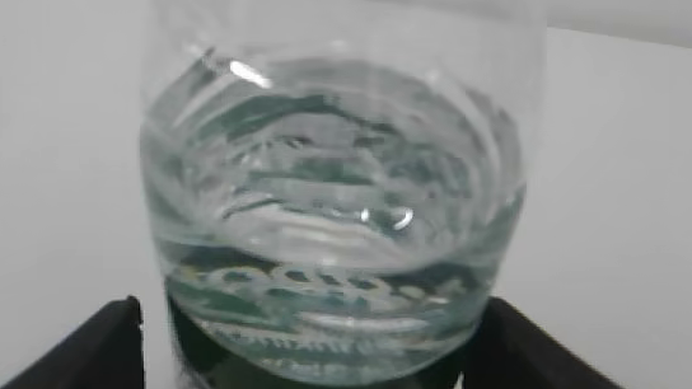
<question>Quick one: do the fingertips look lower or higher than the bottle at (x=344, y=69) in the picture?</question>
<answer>lower</answer>
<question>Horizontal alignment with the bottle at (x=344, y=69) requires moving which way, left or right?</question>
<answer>right</answer>
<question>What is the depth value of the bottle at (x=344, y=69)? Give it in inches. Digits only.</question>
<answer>12.5</answer>
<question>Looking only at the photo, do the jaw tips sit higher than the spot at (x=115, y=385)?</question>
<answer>yes</answer>
